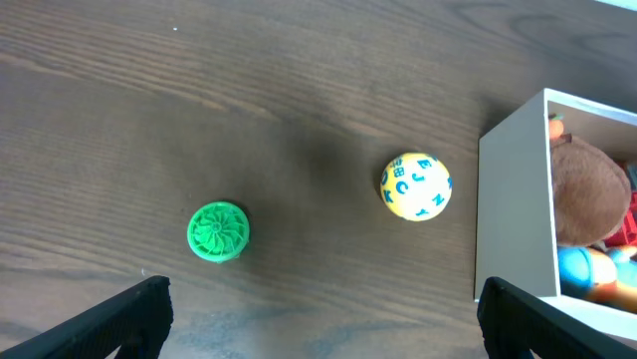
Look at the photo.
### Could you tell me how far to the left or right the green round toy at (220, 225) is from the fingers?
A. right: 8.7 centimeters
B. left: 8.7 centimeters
B

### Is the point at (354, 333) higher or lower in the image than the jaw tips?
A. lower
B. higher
A

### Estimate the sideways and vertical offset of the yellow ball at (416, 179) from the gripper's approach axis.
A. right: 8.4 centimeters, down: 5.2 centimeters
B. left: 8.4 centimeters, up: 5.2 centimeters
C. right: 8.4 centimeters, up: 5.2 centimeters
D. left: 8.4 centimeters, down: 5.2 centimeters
A

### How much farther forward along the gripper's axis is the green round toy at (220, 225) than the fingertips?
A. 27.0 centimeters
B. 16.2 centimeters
B

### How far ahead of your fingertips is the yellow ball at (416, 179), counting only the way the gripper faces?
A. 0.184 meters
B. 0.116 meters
A

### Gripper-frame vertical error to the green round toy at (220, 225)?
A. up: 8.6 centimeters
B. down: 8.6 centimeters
B

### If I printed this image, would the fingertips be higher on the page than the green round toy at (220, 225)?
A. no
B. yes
A

